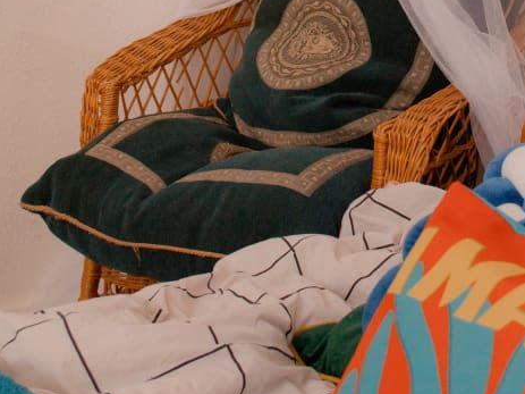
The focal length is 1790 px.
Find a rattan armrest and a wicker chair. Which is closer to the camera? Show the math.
Rattan armrest: at (167, 68), depth ≈ 293.6 cm
Wicker chair: at (412, 132), depth ≈ 220.4 cm
Compare the depths: 220.4 < 293.6
Closer: wicker chair
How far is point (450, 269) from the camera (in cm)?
150.9
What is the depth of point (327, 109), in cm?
253.7
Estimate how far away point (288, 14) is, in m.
2.68
